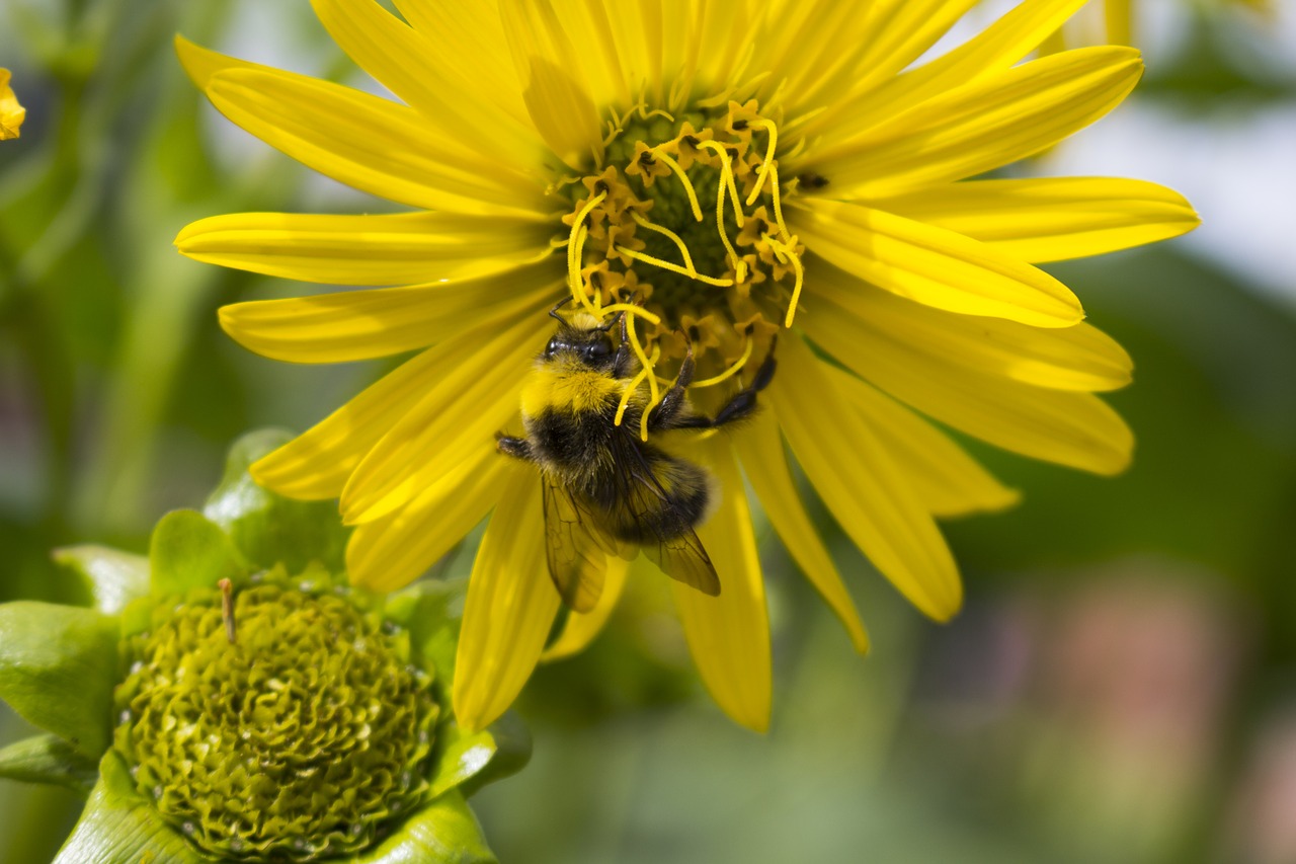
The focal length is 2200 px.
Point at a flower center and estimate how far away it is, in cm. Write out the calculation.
Pixel: (687, 238)
Opposite edges: (674, 115), (700, 386)
Size in pixels = √((700 - 674)² + (386 - 115)²) = 272 px
Physical size ≈ 1.8 cm
Depth = focal length · physical size / size in pixels = 2200 · 1.8 / 272 = 14.6 cm
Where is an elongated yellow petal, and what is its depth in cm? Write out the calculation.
Pixel: (367, 244)
Opposite edges: (175, 244), (551, 249)
Size in pixels = √((551 - 175)² + (249 - 244)²) = 376 px
Physical size ≈ 2.3 cm
Depth = focal length · physical size / size in pixels = 2200 · 2.3 / 376 = 13.5 cm
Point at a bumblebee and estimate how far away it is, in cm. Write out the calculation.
Pixel: (616, 462)
Opposite edges: (582, 312), (662, 571)
Size in pixels = √((662 - 582)² + (571 - 312)²) = 271 px
Physical size ≈ 1.8 cm
Depth = focal length · physical size / size in pixels = 2200 · 1.8 / 271 = 14.6 cm
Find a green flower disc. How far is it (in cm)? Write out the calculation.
Pixel: (276, 724)
Opposite edges: (115, 696), (429, 750)
Size in pixels = √((429 - 115)² + (750 - 696)²) = 319 px
Physical size ≈ 1.9 cm
Depth = focal length · physical size / size in pixels = 2200 · 1.9 / 319 = 13.1 cm
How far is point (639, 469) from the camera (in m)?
0.145
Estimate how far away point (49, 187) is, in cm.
15.9
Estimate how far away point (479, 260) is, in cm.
13.9
